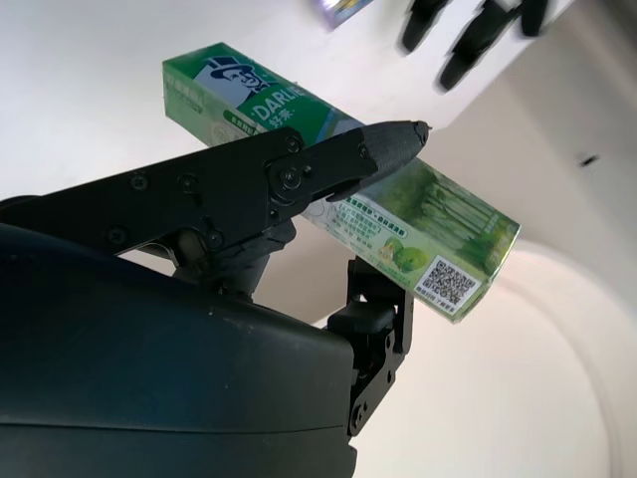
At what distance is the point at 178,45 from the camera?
315 millimetres

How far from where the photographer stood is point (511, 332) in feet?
2.50

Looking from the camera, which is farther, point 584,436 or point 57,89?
point 584,436

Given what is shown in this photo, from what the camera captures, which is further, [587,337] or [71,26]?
[587,337]

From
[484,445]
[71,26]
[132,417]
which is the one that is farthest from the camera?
[484,445]

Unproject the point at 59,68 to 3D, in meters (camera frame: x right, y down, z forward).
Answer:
(-0.193, -0.124, 0.280)

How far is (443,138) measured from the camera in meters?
0.90

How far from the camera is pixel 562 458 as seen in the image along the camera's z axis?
74.5 centimetres

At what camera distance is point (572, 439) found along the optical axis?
756 mm

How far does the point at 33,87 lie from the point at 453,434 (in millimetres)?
767

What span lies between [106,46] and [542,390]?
86.8cm

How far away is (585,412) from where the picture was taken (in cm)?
77.2

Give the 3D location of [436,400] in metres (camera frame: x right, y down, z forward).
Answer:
(0.198, 0.291, 0.704)

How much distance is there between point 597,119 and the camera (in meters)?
0.97

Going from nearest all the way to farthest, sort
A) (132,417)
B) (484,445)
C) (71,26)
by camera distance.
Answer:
(132,417) → (71,26) → (484,445)

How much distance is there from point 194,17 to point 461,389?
707 millimetres

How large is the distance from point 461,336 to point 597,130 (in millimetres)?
665

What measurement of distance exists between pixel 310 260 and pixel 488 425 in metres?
0.46

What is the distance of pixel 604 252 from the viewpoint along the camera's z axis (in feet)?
3.12

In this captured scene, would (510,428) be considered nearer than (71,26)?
No

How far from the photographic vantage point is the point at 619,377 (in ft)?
2.62

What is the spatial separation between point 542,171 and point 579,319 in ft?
1.17

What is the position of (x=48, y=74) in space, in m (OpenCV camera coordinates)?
(-0.201, -0.120, 0.279)
